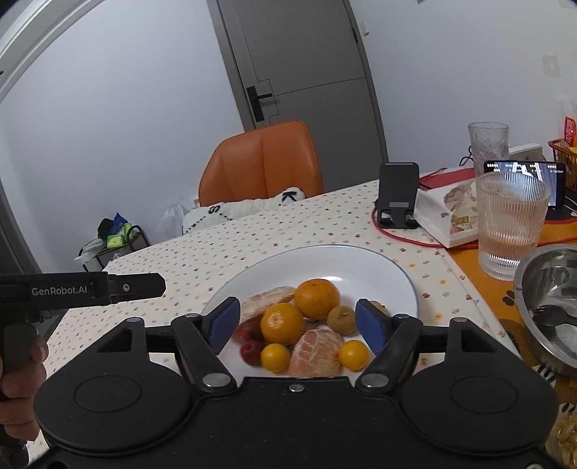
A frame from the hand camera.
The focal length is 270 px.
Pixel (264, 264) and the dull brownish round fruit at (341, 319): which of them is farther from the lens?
Pixel (264, 264).
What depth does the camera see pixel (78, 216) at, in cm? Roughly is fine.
174 centimeters.
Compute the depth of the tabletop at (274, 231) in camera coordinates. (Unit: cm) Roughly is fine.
48 centimeters.
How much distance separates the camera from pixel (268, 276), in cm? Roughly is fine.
31 centimeters.
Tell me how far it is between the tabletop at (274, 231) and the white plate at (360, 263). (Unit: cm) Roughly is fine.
23 centimeters.
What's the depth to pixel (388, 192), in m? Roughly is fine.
0.40 meters.
